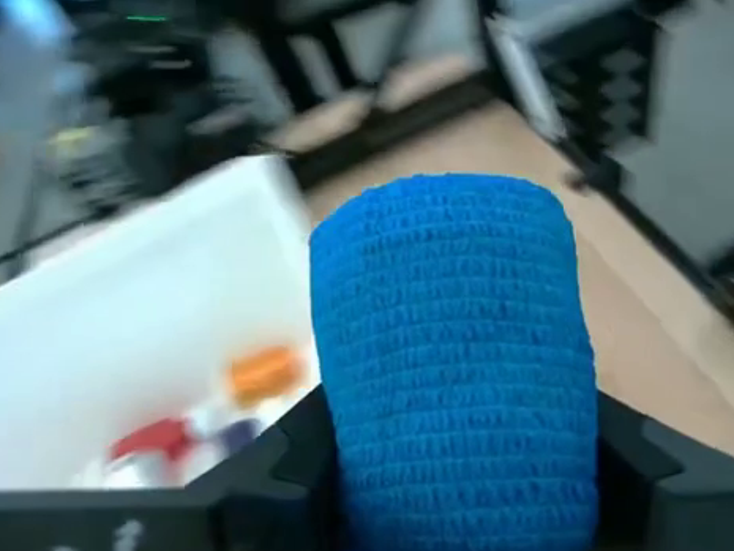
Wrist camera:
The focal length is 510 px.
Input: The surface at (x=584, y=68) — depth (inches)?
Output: roughly 27 in
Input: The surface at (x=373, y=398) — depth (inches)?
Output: roughly 3 in
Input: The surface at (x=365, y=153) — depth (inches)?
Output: roughly 27 in
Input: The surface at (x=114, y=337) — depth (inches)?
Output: roughly 17 in
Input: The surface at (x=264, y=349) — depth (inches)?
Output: roughly 20 in
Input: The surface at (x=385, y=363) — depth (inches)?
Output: roughly 3 in
